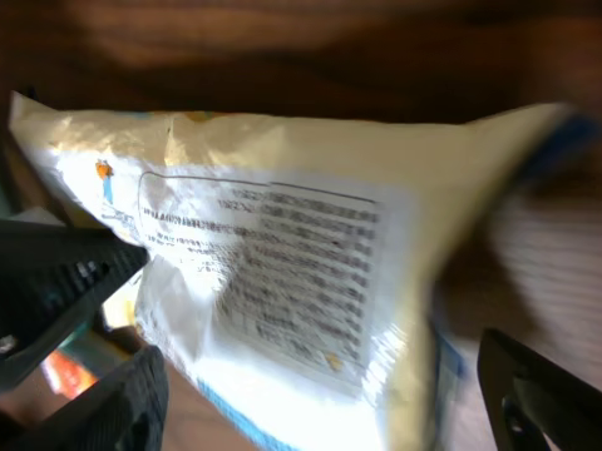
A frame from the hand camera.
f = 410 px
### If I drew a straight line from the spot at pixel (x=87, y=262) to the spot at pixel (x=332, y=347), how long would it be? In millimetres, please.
140 millimetres

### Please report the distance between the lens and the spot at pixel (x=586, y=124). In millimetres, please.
97 millimetres

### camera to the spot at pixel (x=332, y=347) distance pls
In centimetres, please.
8.1 centimetres

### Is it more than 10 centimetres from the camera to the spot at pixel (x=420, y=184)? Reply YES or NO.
NO

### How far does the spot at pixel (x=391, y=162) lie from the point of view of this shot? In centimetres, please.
7.4 centimetres

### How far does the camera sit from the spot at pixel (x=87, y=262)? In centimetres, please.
17.9 centimetres

